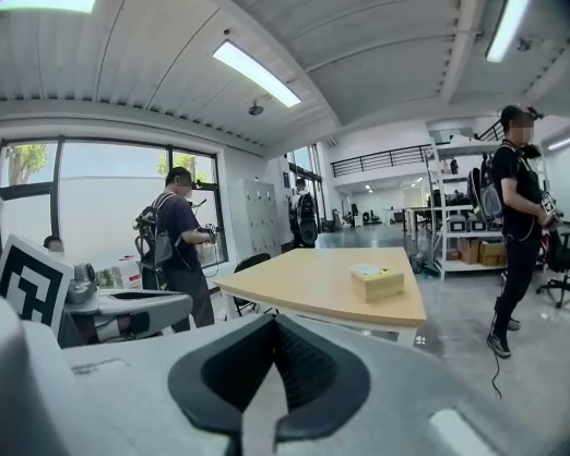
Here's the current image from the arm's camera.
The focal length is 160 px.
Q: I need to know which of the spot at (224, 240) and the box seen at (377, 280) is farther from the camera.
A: the spot at (224, 240)
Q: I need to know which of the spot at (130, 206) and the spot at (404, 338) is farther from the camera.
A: the spot at (130, 206)
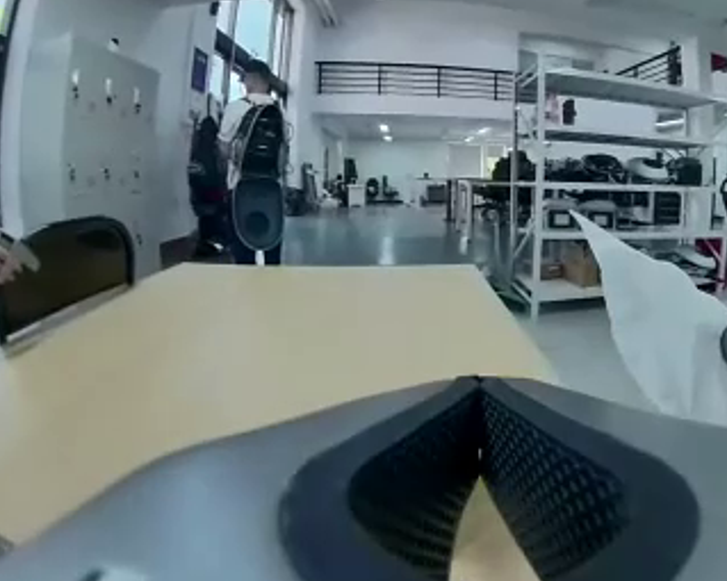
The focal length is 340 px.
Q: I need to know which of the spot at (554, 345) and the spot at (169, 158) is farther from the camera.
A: the spot at (169, 158)
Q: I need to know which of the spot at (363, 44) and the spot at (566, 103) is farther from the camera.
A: the spot at (363, 44)
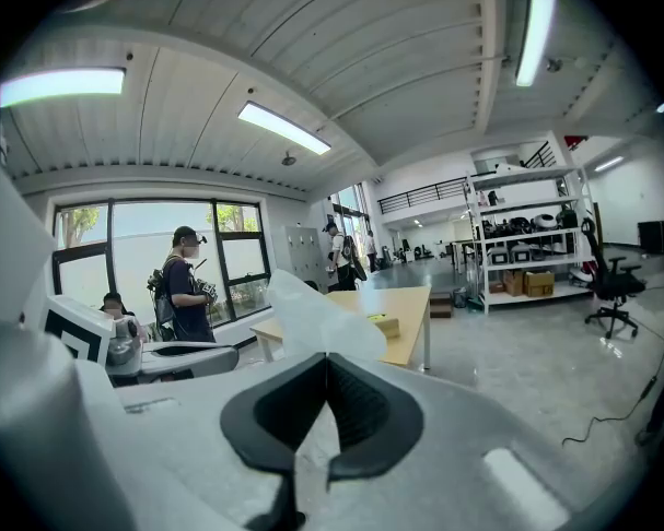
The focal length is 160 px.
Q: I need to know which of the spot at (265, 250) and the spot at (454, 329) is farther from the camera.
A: the spot at (265, 250)
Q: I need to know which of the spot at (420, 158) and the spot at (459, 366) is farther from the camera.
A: the spot at (420, 158)
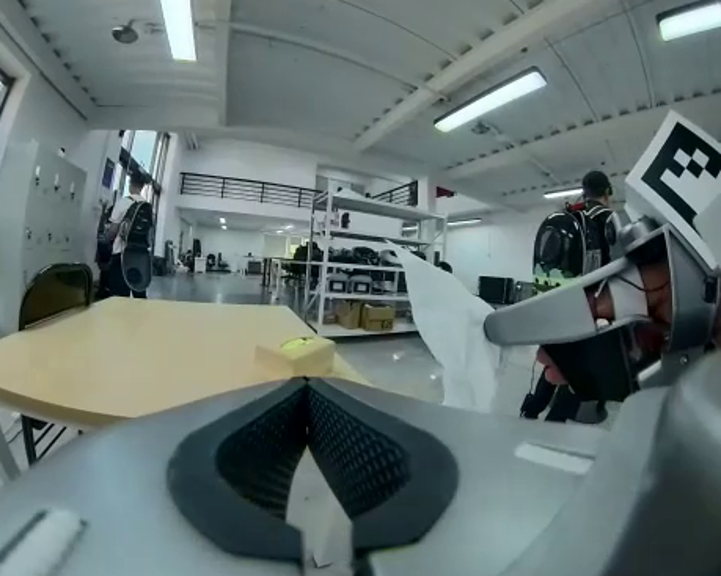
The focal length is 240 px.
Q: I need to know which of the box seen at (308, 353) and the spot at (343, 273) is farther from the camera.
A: the spot at (343, 273)
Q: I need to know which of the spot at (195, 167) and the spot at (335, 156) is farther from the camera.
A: the spot at (195, 167)
